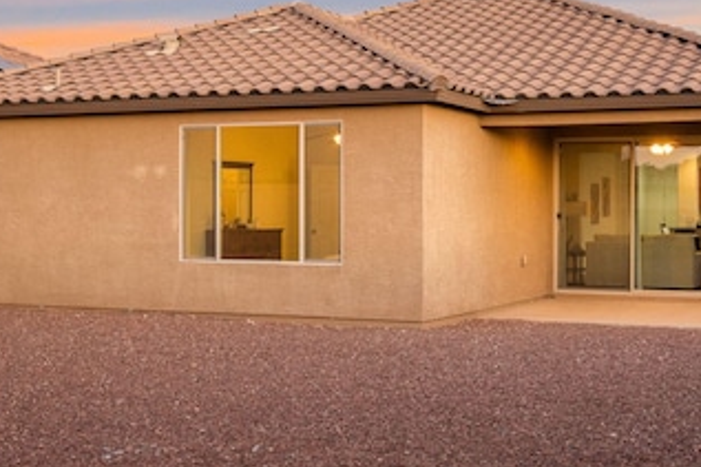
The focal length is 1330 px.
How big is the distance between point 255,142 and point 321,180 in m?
1.08

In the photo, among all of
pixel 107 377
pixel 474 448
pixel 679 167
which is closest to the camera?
pixel 474 448

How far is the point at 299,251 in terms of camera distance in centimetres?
1592

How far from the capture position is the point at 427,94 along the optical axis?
14776mm

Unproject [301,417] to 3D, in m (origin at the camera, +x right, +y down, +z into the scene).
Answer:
(-0.34, 1.29, 9.51)

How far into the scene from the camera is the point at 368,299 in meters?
15.5

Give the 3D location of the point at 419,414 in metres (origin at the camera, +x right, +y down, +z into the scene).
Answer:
(0.49, 1.29, 9.56)

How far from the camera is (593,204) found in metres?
19.0

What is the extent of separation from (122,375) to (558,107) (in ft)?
22.0

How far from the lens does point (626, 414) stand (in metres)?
9.44

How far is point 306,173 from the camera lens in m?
15.8

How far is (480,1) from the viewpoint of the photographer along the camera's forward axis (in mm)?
20723

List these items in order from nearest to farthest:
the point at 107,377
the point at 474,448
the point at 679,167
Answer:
the point at 474,448
the point at 107,377
the point at 679,167

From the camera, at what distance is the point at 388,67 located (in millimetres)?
15534

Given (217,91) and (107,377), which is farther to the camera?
(217,91)

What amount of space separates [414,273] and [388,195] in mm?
937

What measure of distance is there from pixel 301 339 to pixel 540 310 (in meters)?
4.27

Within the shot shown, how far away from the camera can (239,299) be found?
16.3m

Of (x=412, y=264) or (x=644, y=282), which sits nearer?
(x=412, y=264)

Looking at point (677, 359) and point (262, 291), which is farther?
point (262, 291)

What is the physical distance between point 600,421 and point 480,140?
793 centimetres

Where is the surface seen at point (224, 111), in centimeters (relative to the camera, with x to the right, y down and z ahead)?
(-154, -149, 1627)

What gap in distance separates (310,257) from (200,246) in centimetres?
160
